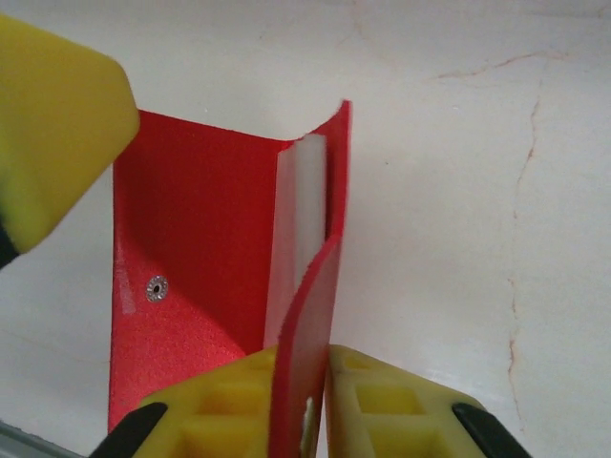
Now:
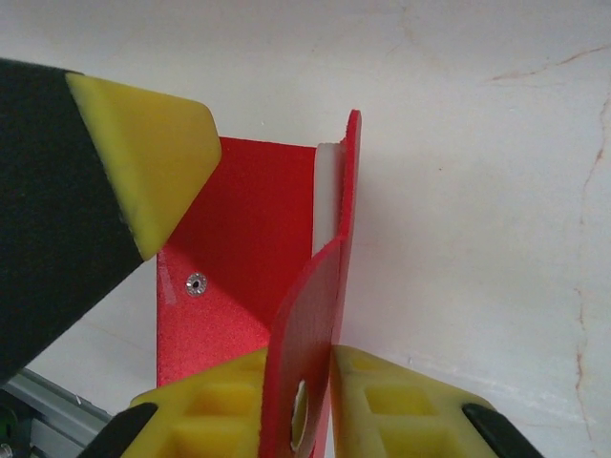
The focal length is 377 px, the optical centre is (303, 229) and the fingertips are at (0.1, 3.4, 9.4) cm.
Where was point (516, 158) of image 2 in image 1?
[458, 155]
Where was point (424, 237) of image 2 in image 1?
[373, 231]
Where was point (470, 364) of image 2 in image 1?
[415, 355]
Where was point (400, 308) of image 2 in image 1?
[352, 302]
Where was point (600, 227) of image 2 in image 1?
[530, 220]
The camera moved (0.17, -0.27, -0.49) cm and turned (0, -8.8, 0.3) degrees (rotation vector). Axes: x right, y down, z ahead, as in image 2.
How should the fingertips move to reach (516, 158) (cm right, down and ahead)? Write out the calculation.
In image 1: (458, 155)
Lens distortion: small, but the parallax is too slight for a reliable depth
Estimated depth ~ 13.6 cm
Right of the camera = (x - centre x) * depth / focal length = (516 - 303) * 13.6 / 377 = 7.7 cm
Down from the camera = (y - centre y) * depth / focal length = (158 - 229) * 13.6 / 377 = -2.6 cm
From the fingertips = (right, down, depth) - fingertips = (7.7, -2.6, 13.6) - (0.1, 3.4, 9.4) = (7.6, -6.0, 4.2) cm
Between the fingers? no
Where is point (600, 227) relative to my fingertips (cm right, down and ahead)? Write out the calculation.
In image 1: (530, 220)
Lens distortion: small
With the camera's turn undone = (530, 220) rotated by (0, 8.8, -0.3) degrees = (618, 217)
Parallax in x = 618 - 600 = 18 px
Pixels from centre = 618 - 303 = 315 px
Depth = (focal length * move right - pixels from centre * move ahead) / parallax = (377 * 0.17 - 315 * (-0.49)) / 18 = (64.09 - (-154.35)) / 18 = 218.44 / 18 = 12.1 cm
Right of the camera ~ 9.7 cm
Down from the camera ~ 0.0 cm
From the fingertips = (right, down, depth) - fingertips = (9.7, 0.0, 12.1) - (0.1, 3.4, 9.4) = (9.6, -3.4, 2.7) cm
Between the fingers? no
